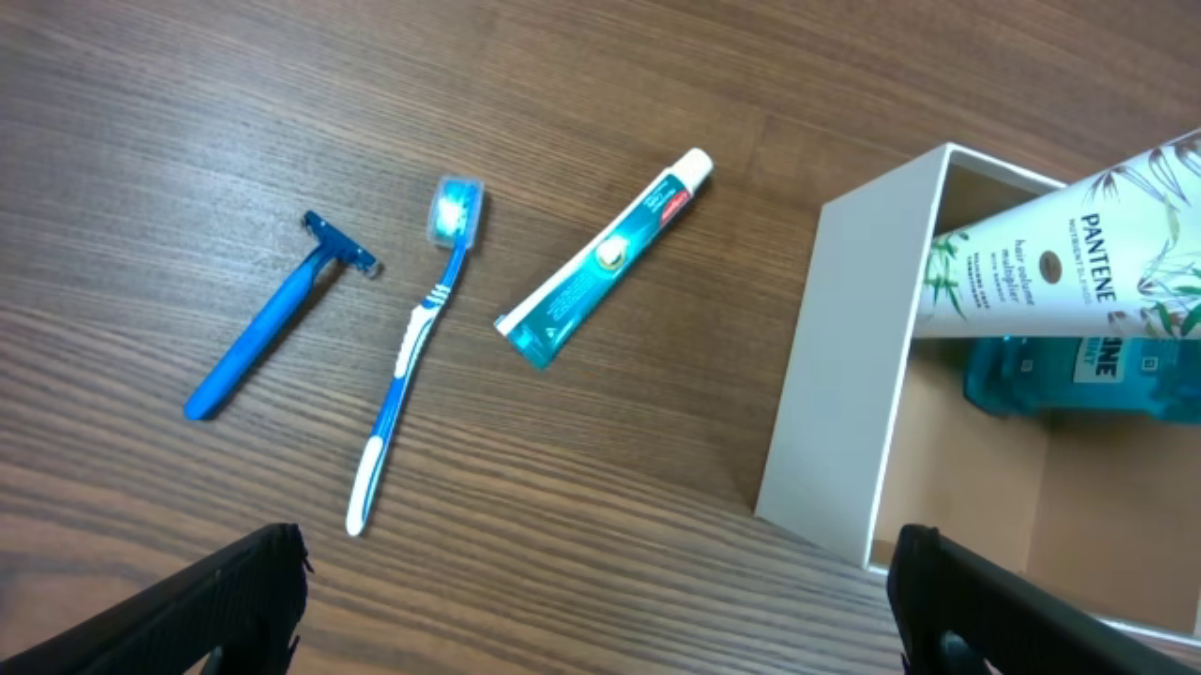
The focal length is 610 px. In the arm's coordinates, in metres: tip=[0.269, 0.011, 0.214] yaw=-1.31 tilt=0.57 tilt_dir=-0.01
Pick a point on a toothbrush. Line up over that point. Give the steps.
Toothbrush: at (453, 225)
Going straight down, the gripper lands at: (525, 440)
Error right in the image ≈ -0.040 m
Error up in the image ≈ 0.108 m
Image right, in the arm's axes = (cos(yaw), sin(yaw)) = (cos(-1.31), sin(-1.31)) = (0.258, -0.966)
Image up, in the arm's axes = (-sin(yaw), cos(yaw)) = (0.966, 0.258)
Move = error right × image right + error up × image up = -0.040 × (0.258, -0.966) + 0.108 × (0.966, 0.258) = (0.094, 0.067) m
Target = tip + move = (0.269, 0.011) + (0.094, 0.067) = (0.363, 0.078) m
Length of the move = √(0.094² + 0.067²) = 0.115 m
Lined up before the move (within 0.02 m)? 0.115 ≥ 0.02, so no
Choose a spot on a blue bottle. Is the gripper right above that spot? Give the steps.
Blue bottle: at (1033, 375)
Going straight down, the gripper lands at: (525, 440)
Error right in the image ≈ 0.262 m
Error up in the image ≈ 0.036 m
Image right, in the arm's axes = (cos(yaw), sin(yaw)) = (cos(-1.31), sin(-1.31)) = (0.258, -0.966)
Image up, in the arm's axes = (-sin(yaw), cos(yaw)) = (0.966, 0.258)
Move = error right × image right + error up × image up = 0.262 × (0.258, -0.966) + 0.036 × (0.966, 0.258) = (0.102, -0.244) m
Target = tip + move = (0.269, 0.011) + (0.102, -0.244) = (0.371, -0.233) m
Length of the move = √(0.102² + (-0.244)²) = 0.264 m
Lined up (within 0.02 m)? 0.264 ≥ 0.02, so no
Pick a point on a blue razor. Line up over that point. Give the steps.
Blue razor: at (334, 244)
Going straight down, the gripper lands at: (525, 440)
Error right in the image ≈ -0.096 m
Error up in the image ≈ 0.096 m
Image right, in the arm's axes = (cos(yaw), sin(yaw)) = (cos(-1.31), sin(-1.31)) = (0.258, -0.966)
Image up, in the arm's axes = (-sin(yaw), cos(yaw)) = (0.966, 0.258)
Move = error right × image right + error up × image up = -0.096 × (0.258, -0.966) + 0.096 × (0.966, 0.258) = (0.068, 0.118) m
Target = tip + move = (0.269, 0.011) + (0.068, 0.118) = (0.337, 0.129) m
Length of the move = √(0.068² + 0.118²) = 0.136 m
Lined up before the move (within 0.02 m)? 0.136 ≥ 0.02, so no
